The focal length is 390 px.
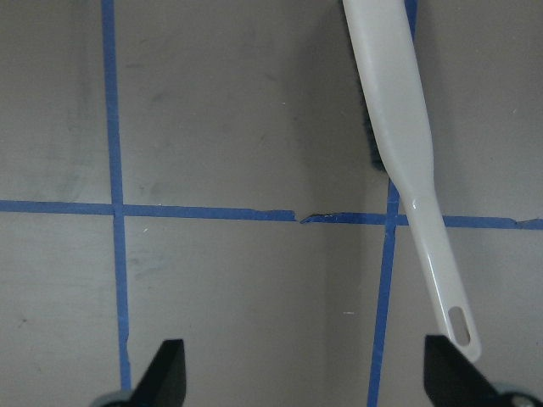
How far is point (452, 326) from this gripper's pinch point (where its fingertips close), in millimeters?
161

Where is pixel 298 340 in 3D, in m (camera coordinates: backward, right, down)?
(-0.369, 0.020, 0.131)

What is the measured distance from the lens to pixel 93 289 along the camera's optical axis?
1.176ft

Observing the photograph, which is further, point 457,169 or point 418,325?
point 418,325

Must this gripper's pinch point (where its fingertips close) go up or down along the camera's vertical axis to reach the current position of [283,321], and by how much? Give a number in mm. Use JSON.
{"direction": "down", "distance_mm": 53}

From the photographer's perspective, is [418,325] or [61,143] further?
[418,325]

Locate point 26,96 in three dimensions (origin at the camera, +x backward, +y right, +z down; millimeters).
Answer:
(-324, -207, -87)

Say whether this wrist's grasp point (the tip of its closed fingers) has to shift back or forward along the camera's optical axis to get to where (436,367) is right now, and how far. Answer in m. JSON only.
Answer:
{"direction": "back", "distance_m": 0.025}

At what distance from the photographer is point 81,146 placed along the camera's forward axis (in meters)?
0.332

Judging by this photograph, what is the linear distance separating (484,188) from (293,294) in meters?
0.193

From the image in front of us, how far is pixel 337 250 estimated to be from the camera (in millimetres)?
351

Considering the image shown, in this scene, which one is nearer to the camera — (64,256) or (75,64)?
(75,64)

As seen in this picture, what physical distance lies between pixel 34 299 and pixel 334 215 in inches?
11.26

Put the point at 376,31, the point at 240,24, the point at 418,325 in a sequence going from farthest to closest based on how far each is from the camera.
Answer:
the point at 418,325
the point at 240,24
the point at 376,31

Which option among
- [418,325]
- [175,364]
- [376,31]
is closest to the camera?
[175,364]

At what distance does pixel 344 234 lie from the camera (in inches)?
13.71

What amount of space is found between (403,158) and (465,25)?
0.129 m

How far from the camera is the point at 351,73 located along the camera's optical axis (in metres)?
0.321

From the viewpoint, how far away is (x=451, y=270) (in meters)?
0.277

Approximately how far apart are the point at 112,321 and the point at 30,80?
0.730 feet

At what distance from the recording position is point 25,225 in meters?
0.346

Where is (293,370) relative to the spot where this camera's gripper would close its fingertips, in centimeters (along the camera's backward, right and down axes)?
(-21.6, 0.5, 10.3)

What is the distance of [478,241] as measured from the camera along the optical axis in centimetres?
34.9

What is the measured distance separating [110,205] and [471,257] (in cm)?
32.4

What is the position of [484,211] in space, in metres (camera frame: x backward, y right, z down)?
(-0.344, 0.182, 0.009)

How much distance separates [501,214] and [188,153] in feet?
0.913

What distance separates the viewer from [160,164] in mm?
336
